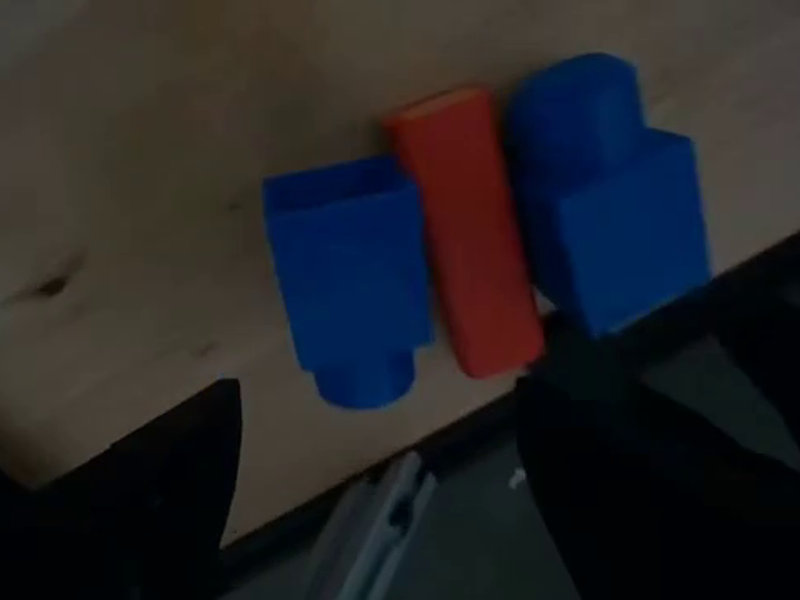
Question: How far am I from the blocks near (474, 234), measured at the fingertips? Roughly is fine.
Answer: 5 cm

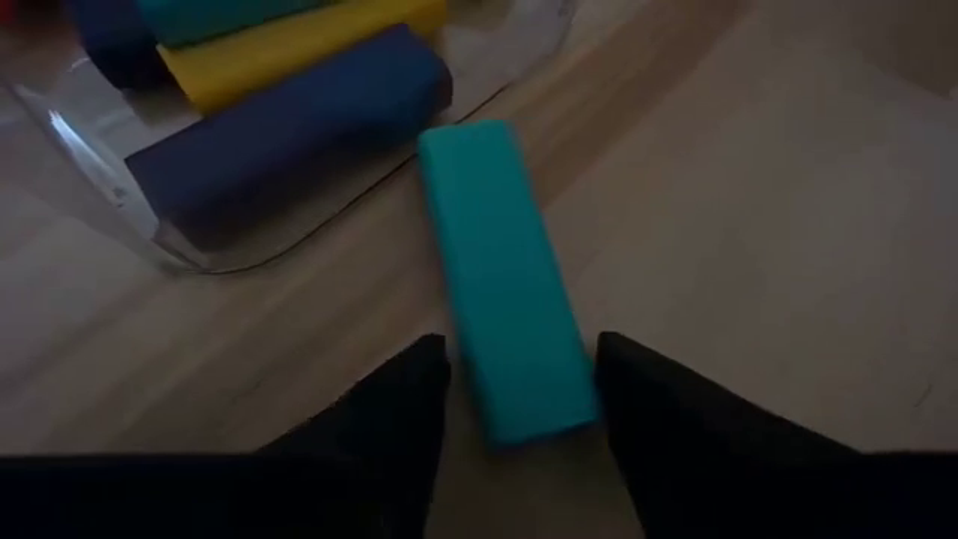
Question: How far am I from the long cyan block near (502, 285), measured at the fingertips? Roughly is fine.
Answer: 2 cm

